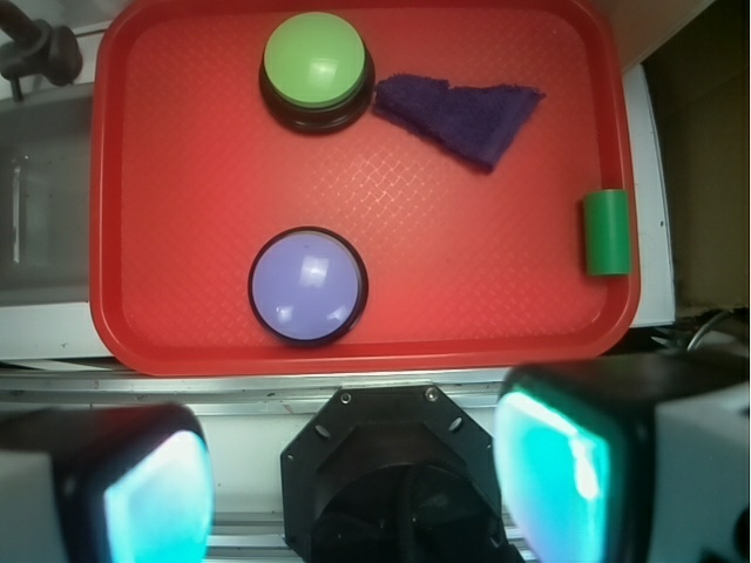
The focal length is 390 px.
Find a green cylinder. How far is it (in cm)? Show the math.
Location: (607, 231)
Edge pixels: (604, 190), (609, 275)
Span in pixels = √((609 - 604)² + (275 - 190)²) = 85 px
Real span ≈ 6.2 cm
Distance = focal length · real span / span in pixels = 390 · 6.2 / 85 = 28.4 cm
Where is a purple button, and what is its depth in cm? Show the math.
Location: (306, 283)
Edge pixels: (250, 286), (365, 286)
Span in pixels = 365 - 250 = 115 px
Real span ≈ 7.7 cm
Distance = focal length · real span / span in pixels = 390 · 7.7 / 115 = 26.1 cm
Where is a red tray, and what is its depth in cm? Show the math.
Location: (469, 280)
Edge pixels: (90, 188), (633, 188)
Span in pixels = 633 - 90 = 543 px
Real span ≈ 40.7 cm
Distance = focal length · real span / span in pixels = 390 · 40.7 / 543 = 29.2 cm
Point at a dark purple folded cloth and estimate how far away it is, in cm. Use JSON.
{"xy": [464, 112], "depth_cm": 28.1}
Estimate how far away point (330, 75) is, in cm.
26.1
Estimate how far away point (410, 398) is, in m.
0.267
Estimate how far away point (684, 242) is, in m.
0.292
